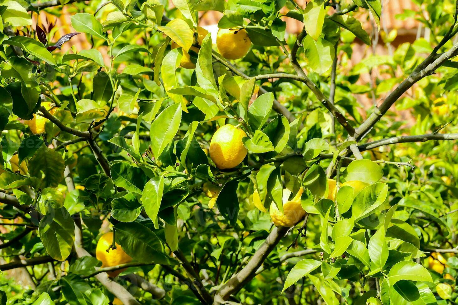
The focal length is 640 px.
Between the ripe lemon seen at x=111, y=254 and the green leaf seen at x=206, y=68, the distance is 478 millimetres.
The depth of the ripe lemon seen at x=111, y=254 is 1300 millimetres.
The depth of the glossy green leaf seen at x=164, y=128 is 1030 millimetres.
